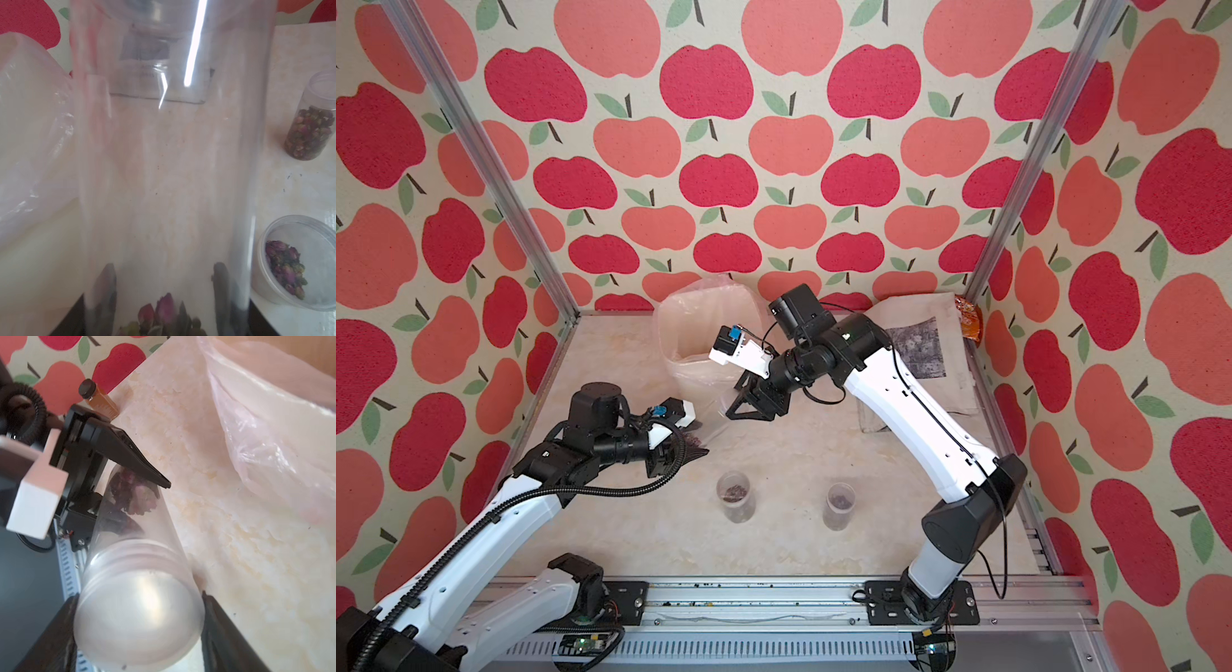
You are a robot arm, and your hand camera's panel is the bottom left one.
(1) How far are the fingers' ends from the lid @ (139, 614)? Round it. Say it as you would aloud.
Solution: One centimetre.
